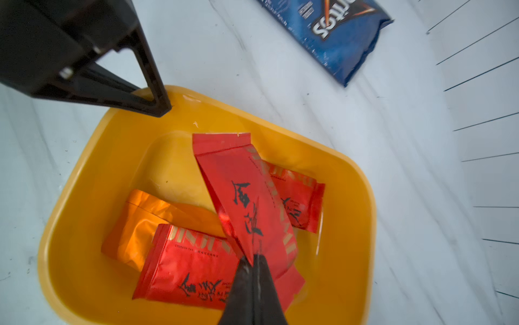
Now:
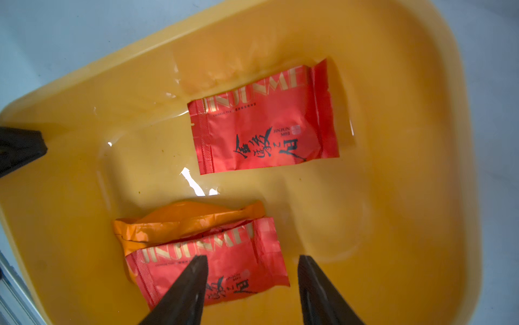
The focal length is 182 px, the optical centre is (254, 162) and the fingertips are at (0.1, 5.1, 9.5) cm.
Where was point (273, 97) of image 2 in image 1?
[296, 184]
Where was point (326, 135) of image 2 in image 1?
[313, 218]
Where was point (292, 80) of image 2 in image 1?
[309, 183]
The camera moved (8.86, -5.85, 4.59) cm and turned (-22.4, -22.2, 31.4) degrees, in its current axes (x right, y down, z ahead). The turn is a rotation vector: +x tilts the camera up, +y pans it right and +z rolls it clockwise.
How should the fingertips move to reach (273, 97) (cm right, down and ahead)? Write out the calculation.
Same point in image 1: (296, 184)
Lens distortion: small
Without the rotation = (296, 184) rotated by (22.4, 22.2, -31.4) degrees = (370, 56)
Shift in x = 370 - 273 = 97 px
Pixels from centre = 370 - 254 = 116 px
Depth = (focal length × move right - pixels from centre × move ahead) / shift = (182 × 8.86 - 116 × 4.59) / 97 = (1612.52 - 532.44) / 97 = 1080.08 / 97 = 11.1 cm
Right of the camera ≈ 1.2 cm
Down from the camera ≈ -3.7 cm
Offset = (right, down, depth) - fingertips = (1.2, -3.7, 11.1) - (0.1, 5.1, 9.5) = (1.1, -8.8, 1.6) cm
If I closed now, would that point be between the fingertips? no
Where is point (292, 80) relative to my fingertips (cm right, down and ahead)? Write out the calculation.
Same point in image 1: (309, 183)
Lens distortion: small
Without the rotation = (309, 183) rotated by (22.4, 22.2, -31.4) degrees = (388, 43)
Shift in x = 388 - 292 = 96 px
Pixels from centre = 388 - 254 = 134 px
Depth = (focal length × move right - pixels from centre × move ahead) / shift = (182 × 8.86 - 134 × 4.59) / 96 = (1612.52 - 615.06) / 96 = 997.46 / 96 = 10.4 cm
Right of the camera ≈ 2.2 cm
Down from the camera ≈ -4.4 cm
Offset = (right, down, depth) - fingertips = (2.2, -4.4, 10.4) - (0.1, 5.1, 9.5) = (2.1, -9.5, 0.9) cm
If I closed now, would that point be between the fingertips? no
